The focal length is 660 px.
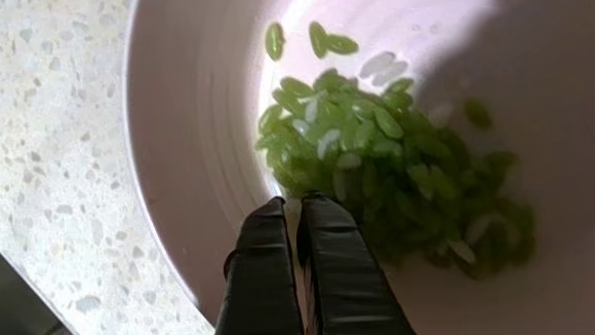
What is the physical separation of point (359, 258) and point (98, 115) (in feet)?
0.311

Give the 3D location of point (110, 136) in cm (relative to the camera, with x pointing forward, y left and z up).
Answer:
(17.9, 5.1, 0.8)

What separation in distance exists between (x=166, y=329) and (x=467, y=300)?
0.274 ft

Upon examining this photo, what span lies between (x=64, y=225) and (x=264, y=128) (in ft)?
0.225

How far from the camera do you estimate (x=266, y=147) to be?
6.37 inches

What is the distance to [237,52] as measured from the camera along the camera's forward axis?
0.507 ft

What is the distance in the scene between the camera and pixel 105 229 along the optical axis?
18.3 cm

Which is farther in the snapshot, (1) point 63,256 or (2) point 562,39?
(1) point 63,256

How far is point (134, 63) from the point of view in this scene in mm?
126

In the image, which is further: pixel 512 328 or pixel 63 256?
pixel 63 256

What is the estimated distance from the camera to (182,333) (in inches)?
7.19

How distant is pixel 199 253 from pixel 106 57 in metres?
0.069

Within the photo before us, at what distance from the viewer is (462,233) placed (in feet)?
0.507

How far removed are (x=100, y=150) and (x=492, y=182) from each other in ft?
0.333

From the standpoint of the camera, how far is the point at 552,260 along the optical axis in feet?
0.499

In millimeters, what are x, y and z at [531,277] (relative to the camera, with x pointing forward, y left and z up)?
(152, -52, -26)

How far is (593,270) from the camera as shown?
145 mm

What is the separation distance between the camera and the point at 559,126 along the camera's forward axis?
0.501 feet

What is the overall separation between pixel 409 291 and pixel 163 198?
63 millimetres

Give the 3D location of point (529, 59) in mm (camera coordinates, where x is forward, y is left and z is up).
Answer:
(153, -50, 23)
